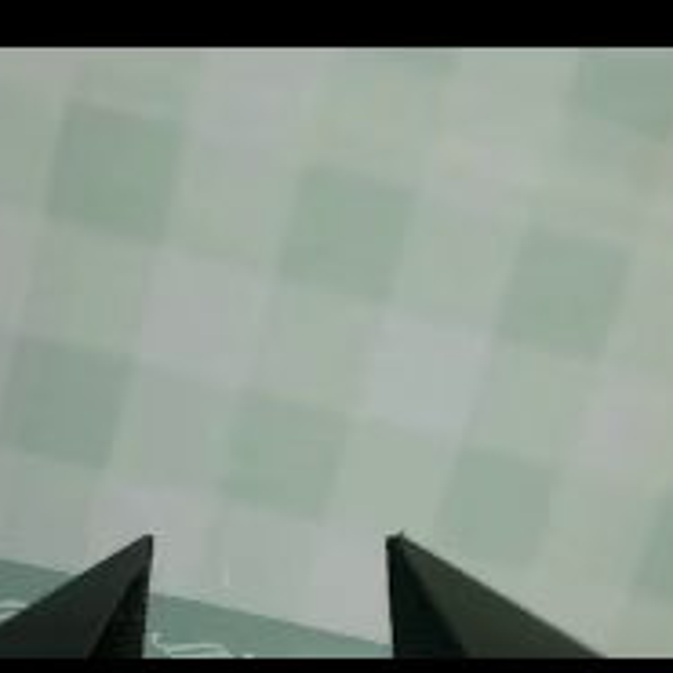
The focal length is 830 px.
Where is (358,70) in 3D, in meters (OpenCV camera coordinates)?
(0.007, -0.092, 0.299)

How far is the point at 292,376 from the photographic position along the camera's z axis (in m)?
0.31

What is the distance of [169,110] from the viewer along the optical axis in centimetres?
29.1

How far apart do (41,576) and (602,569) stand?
8.52 inches

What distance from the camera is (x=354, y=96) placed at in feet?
0.98

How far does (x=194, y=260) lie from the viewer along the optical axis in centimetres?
29.8

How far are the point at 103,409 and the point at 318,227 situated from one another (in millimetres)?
102

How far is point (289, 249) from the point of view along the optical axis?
0.30 metres

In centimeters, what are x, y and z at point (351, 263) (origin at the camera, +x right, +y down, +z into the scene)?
(0.5, -2.6, 30.7)

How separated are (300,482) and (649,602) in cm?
14.8

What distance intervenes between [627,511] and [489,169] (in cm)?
14.2

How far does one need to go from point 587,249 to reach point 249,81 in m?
0.14

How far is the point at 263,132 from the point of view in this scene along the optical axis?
29.7cm

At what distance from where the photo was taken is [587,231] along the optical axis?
0.32m

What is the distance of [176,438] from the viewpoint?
30.3 cm

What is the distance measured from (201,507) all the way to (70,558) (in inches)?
2.07

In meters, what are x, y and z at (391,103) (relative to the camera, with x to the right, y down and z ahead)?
(0.019, -0.081, 0.302)

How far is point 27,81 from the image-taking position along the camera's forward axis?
0.28m
